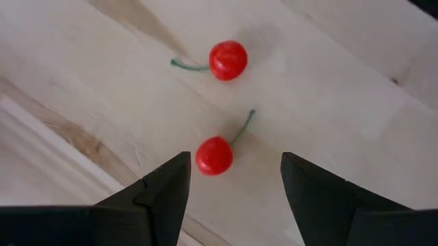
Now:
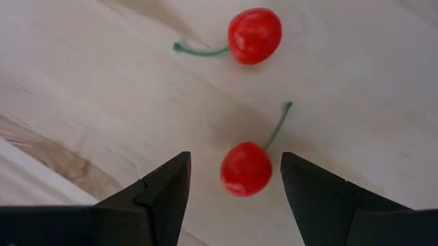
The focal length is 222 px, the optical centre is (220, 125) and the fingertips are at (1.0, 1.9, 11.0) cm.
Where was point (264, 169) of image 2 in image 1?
[228, 156]
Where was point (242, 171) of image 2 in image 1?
[211, 157]
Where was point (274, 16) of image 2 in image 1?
[243, 48]
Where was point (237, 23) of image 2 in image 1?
[216, 50]
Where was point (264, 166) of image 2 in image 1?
[228, 154]
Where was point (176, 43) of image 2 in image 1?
[172, 59]
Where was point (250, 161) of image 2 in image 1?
[217, 150]
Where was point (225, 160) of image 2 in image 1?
[199, 149]
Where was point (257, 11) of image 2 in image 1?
[230, 43]
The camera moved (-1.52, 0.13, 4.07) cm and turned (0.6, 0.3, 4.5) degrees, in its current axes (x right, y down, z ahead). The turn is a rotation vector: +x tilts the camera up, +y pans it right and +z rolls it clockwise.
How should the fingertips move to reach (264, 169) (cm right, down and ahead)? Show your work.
Same point in image 1: (228, 156)
Lens distortion: small
Corrected for the turn = (228, 156) rotated by (-0.6, -0.3, -4.5) degrees = (229, 158)
Parallax in x = 229 - 264 = -35 px
Pixels from centre = 229 - 220 = 9 px
Depth = (focal length × move right - pixels from centre × move ahead) / parallax = (222 × (-1.52) - 9 × 4.07) / (-35) = (-337.44 - 36.63) / (-35) = -374.07 / (-35) = 10.7 cm
Right of the camera = (x - centre x) × depth / focal length = (264 - 220) × 10.7 / 222 = 2.1 cm
Down from the camera = (y - centre y) × depth / focal length = (169 - 125) × 10.7 / 222 = 2.1 cm
From the fingertips = (right, down, depth) - fingertips = (2.1, 2.1, 10.7) - (1.0, 1.9, 11.0) = (1.1, 0.2, -0.3) cm
If I closed now, would that point be between the fingertips? yes
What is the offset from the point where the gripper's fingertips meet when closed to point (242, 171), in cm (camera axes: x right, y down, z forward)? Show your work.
Same point in image 1: (211, 157)
Lens distortion: small
Corrected for the turn = (211, 157) rotated by (-0.6, -0.3, -4.5) degrees = (212, 160)
Parallax in x = 212 - 242 = -30 px
Pixels from centre = 212 - 220 = -8 px
Depth = (focal length × move right - pixels from centre × move ahead) / parallax = (222 × (-1.52) - (-8) × 4.07) / (-30) = (-337.44 - (-32.56)) / (-30) = -304.88 / (-30) = 10.2 cm
Right of the camera = (x - centre x) × depth / focal length = (242 - 220) × 10.2 / 222 = 1.0 cm
Down from the camera = (y - centre y) × depth / focal length = (171 - 125) × 10.2 / 222 = 2.1 cm
From the fingertips = (right, down, depth) - fingertips = (1.0, 2.1, 10.2) - (1.0, 1.9, 11.0) = (0.0, 0.2, -0.8) cm
If I closed now, would that point be between the fingertips? yes
